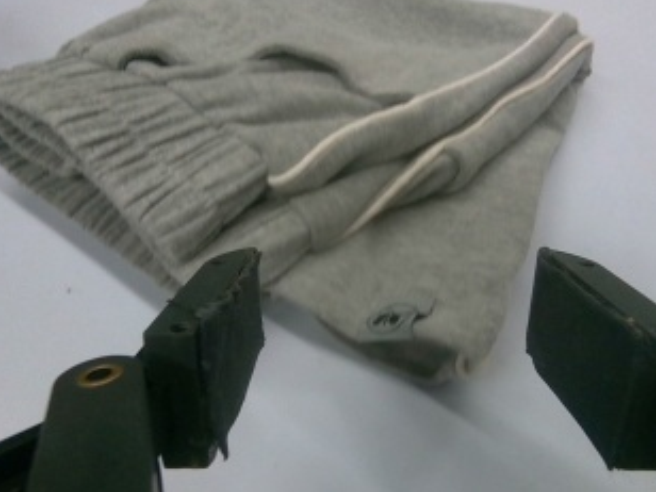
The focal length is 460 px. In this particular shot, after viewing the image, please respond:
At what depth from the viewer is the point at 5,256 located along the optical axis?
196mm

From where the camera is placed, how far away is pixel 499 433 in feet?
0.45

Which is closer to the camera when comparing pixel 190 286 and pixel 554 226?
pixel 190 286

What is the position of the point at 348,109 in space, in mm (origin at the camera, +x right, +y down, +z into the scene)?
(8, -50, 170)

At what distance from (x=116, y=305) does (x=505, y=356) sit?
14.0 cm

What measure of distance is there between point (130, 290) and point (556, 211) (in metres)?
0.17

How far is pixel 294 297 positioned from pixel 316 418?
38 mm

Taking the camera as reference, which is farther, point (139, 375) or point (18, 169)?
point (18, 169)

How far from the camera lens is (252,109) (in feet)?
0.54

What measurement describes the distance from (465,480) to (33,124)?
0.19m

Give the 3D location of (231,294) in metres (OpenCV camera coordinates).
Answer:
(-0.017, 0.008, 0.081)

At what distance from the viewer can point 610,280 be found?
0.263ft

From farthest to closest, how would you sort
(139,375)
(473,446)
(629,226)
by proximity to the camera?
(629,226) → (473,446) → (139,375)

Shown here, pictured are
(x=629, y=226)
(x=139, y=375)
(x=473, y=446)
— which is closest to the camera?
(x=139, y=375)

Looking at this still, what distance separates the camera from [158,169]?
0.15 metres

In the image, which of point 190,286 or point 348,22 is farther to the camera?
point 348,22

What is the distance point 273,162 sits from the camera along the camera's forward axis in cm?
15.5

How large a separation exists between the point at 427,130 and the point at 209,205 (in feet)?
0.26

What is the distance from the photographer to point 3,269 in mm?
192

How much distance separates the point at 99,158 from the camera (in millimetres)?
152

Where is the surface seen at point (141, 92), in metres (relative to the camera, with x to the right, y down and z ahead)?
(-0.067, -0.055, 0.170)

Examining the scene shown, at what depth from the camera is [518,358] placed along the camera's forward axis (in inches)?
5.81

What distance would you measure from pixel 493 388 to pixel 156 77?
0.529 ft
